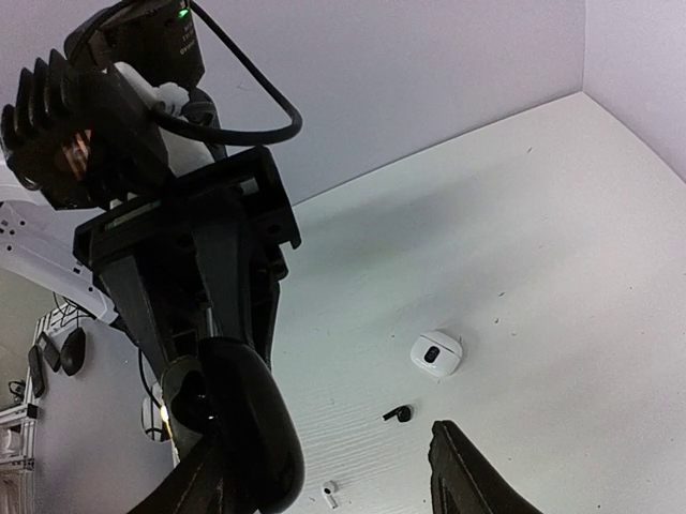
Q1. If I'm looking through this camera, how far away is the surface at column 381, row 135 in millimetres? Roughly is fine. Return JSON.
A1. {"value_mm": 553}

Q2. If I'm looking through this camera, how far away is the surface at column 180, row 472 in millimetres? Roughly is fine. Return JSON.
A2. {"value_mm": 68}

Q3. If I'm looking through this camera, how far away is the surface at column 570, row 107 in millimetres? Roughly is fine. Return JSON.
A3. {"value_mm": 531}

